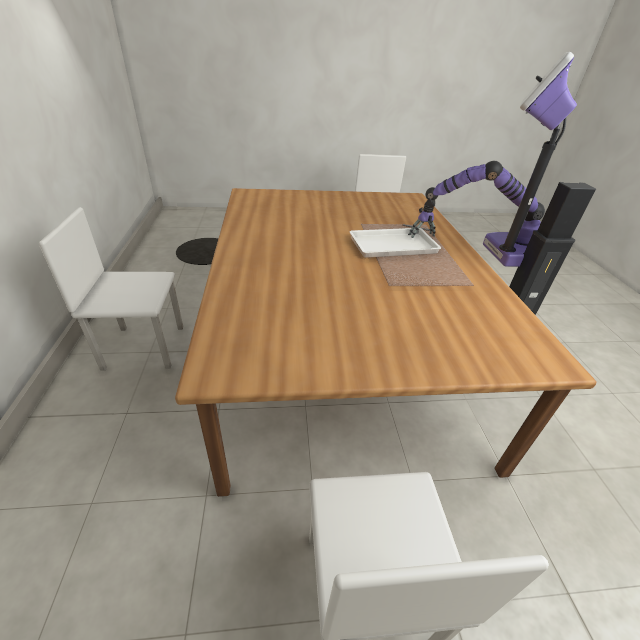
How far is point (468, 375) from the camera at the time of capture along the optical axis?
4.476ft

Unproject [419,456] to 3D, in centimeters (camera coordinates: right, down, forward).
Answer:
(52.7, 72.3, 193.1)

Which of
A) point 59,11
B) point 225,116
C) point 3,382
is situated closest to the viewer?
point 3,382

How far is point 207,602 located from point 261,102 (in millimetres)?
4173

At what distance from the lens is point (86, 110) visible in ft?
9.224

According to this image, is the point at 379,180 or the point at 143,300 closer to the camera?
the point at 143,300

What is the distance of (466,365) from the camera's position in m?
1.407

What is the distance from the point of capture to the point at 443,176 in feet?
14.820

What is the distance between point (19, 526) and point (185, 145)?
3.744 m

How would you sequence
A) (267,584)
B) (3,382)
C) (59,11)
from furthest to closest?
1. (59,11)
2. (3,382)
3. (267,584)

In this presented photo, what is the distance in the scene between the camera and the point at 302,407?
2141 millimetres

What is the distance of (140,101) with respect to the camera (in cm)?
373.6

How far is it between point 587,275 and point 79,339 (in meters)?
4.498

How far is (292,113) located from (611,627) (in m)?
4.477

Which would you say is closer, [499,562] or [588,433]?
[499,562]

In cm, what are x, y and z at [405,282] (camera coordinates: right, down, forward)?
(43.5, -19.1, 185.7)

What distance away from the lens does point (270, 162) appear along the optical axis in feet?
13.845

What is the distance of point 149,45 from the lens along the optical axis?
3.470 metres

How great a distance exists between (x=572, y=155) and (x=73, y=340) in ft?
17.179

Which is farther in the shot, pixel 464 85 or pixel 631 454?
pixel 464 85

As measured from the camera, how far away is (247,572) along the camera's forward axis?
4.828 ft

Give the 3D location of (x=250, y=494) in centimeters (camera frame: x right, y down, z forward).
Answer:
(-32.8, 82.3, 172.1)

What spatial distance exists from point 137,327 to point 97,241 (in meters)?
0.911
